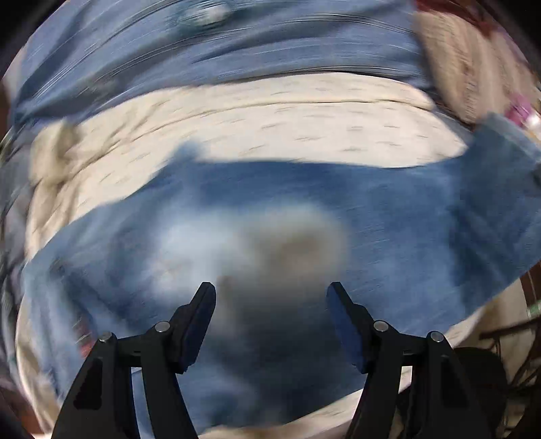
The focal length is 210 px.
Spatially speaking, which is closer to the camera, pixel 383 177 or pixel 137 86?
pixel 383 177

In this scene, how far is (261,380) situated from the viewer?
112 millimetres

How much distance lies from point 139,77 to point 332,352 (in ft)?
1.555

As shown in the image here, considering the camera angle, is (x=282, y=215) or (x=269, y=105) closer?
(x=282, y=215)

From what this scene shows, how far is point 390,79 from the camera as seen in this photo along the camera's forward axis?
11.82 inches

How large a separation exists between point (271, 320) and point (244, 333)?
2.0 cm

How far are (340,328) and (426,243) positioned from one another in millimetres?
141

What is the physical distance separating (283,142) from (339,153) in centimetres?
6.4

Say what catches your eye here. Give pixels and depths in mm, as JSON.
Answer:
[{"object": "cream bedsheet", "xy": [270, 114], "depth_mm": 249}]

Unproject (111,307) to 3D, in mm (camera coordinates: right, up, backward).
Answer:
(-118, -56, -114)

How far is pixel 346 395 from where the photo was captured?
0.104m

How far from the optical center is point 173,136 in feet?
0.793

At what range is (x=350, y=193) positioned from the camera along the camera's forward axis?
0.180 m

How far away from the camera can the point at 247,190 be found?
17.2cm

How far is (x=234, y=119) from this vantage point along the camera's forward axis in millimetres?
246

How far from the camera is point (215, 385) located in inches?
4.22

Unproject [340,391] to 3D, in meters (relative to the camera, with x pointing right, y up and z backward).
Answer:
(0.049, -0.111, -0.106)
